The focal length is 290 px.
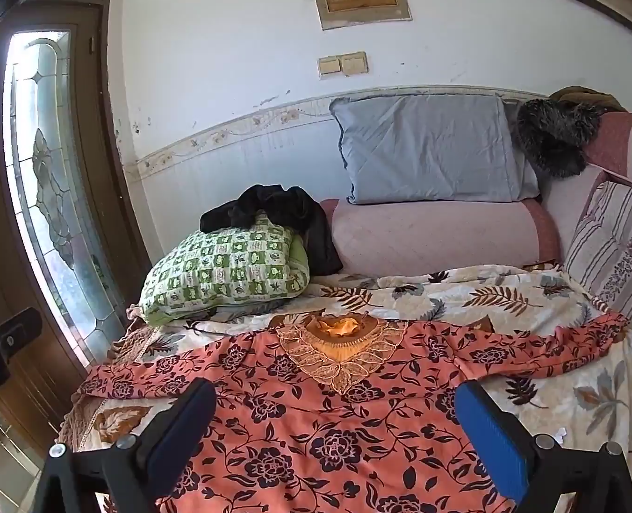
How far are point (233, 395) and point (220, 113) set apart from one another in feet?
3.37

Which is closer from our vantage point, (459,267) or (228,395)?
(228,395)

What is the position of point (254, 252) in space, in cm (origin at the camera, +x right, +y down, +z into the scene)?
(-15.9, -1.1, 73.5)

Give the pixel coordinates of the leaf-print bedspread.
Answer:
(608, 409)

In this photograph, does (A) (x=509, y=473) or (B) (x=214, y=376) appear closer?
(A) (x=509, y=473)

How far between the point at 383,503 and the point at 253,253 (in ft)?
2.05

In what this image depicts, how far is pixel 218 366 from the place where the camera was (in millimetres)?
539

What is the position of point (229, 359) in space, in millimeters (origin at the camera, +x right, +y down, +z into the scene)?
(-186, 214, 563)

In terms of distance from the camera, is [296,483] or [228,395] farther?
[228,395]

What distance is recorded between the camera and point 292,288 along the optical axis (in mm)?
719

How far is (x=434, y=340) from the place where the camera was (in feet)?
1.65

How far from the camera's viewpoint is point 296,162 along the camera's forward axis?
1036 millimetres

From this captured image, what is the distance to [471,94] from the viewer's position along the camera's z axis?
747 millimetres

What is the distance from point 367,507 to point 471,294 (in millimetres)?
564

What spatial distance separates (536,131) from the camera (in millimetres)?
674

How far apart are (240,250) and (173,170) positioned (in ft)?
2.33

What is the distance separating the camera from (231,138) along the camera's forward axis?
1.04m

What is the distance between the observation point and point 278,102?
960mm
